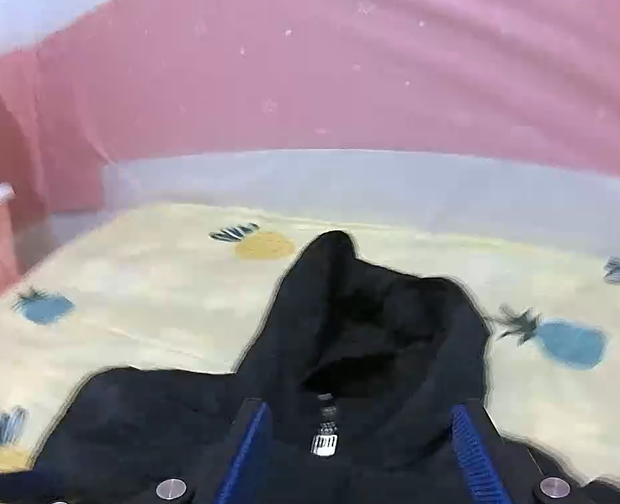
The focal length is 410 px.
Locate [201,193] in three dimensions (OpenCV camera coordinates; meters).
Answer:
(-0.254, -0.140, 0.932)

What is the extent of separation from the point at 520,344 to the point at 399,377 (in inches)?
8.93

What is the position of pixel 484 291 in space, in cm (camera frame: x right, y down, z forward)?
(26.4, 5.6, 58.3)

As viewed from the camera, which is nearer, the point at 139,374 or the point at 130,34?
the point at 139,374

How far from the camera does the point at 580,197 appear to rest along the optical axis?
60.1 cm

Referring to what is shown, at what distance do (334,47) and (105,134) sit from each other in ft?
2.210

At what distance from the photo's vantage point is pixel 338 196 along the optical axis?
79.8 cm

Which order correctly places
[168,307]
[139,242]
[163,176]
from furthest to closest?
[163,176] > [139,242] > [168,307]

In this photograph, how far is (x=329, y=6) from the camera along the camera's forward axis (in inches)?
26.18

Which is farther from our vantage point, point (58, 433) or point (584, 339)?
point (584, 339)

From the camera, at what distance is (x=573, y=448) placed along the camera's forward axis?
309 mm

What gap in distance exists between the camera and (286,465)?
0.929 ft

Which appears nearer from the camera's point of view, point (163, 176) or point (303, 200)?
point (303, 200)

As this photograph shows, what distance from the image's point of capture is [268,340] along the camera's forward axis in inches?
15.85

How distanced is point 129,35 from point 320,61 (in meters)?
0.532

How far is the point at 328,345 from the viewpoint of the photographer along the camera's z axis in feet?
1.308

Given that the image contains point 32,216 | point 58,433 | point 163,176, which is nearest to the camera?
point 58,433

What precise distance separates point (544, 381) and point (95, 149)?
3.848 ft

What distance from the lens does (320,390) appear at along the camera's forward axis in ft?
1.121

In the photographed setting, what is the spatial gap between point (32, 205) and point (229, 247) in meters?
0.926

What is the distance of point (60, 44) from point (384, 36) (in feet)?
3.171

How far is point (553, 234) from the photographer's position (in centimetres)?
64.4

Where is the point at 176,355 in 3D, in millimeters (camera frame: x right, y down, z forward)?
(-173, 128, 496)
